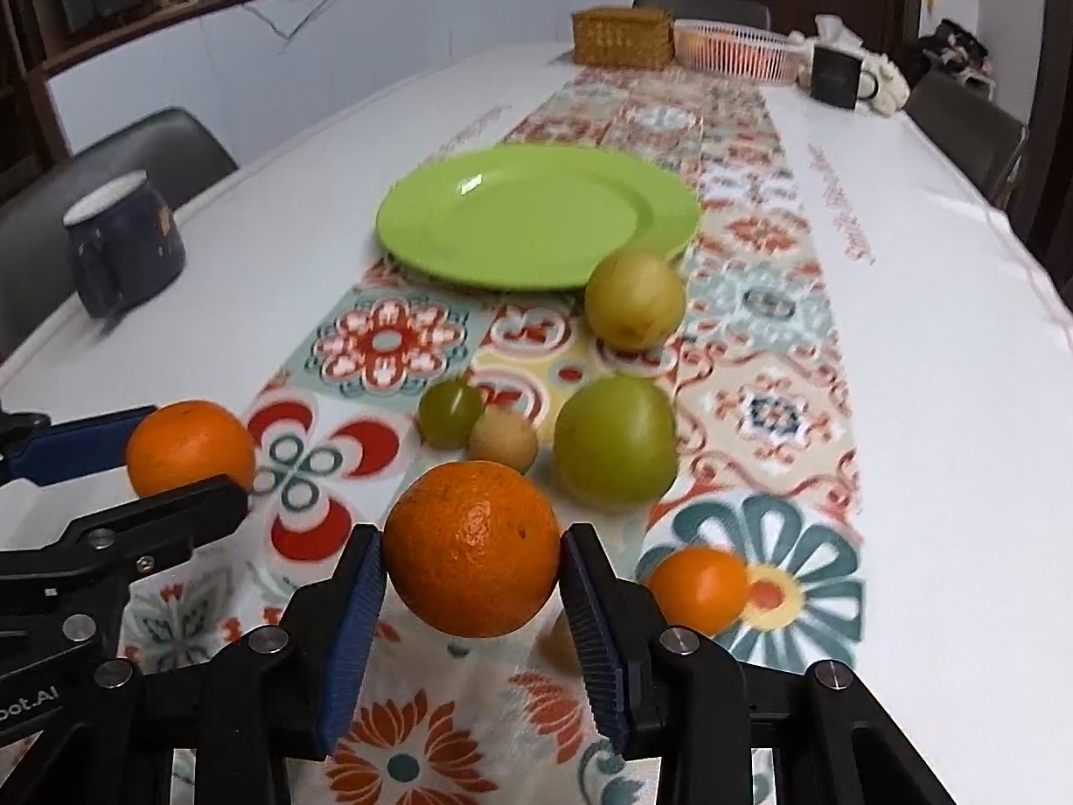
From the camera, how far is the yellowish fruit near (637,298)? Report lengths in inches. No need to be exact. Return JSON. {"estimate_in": 9}
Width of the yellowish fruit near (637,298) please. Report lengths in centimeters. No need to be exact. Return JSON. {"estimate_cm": 5}
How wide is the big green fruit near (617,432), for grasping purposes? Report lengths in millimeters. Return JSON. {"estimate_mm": 43}
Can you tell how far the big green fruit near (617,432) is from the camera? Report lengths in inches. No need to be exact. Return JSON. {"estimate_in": 7}
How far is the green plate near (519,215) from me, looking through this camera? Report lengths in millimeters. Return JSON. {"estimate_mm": 365}
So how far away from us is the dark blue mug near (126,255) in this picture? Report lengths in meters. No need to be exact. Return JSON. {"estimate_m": 0.33}
